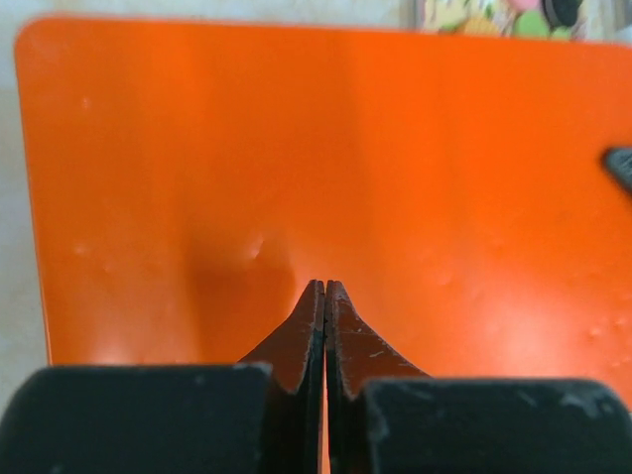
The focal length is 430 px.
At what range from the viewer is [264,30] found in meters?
0.186

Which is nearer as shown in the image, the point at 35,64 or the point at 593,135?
the point at 35,64

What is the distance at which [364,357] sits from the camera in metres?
0.083

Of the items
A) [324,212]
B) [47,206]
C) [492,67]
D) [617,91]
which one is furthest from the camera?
[617,91]

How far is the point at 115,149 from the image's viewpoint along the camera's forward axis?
0.162 metres

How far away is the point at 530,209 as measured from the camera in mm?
213

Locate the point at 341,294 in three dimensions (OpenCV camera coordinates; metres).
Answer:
(0.008, 0.018, 0.133)

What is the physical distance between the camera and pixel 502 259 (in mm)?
204

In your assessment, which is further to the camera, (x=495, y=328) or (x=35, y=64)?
(x=495, y=328)

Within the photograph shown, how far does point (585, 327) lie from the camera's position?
0.212 m

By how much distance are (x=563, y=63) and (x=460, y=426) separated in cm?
26.0

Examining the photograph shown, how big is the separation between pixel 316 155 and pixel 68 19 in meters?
0.108

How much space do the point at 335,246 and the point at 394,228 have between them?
2.9 centimetres

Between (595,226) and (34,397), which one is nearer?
(34,397)

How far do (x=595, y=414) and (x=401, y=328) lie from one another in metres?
0.158

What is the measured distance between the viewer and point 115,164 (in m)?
0.161

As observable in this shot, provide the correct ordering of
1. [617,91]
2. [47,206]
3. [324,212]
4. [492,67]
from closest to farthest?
[47,206], [324,212], [492,67], [617,91]

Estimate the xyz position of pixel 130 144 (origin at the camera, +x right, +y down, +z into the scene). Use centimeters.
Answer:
(-7.0, -3.5, 16.4)

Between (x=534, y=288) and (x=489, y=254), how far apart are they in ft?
0.097

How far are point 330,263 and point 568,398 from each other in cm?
15.0

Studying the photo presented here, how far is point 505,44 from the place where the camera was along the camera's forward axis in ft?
0.728

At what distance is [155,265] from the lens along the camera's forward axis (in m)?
0.160

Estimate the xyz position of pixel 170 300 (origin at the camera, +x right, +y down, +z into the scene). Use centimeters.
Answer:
(-5.4, 2.4, 16.0)
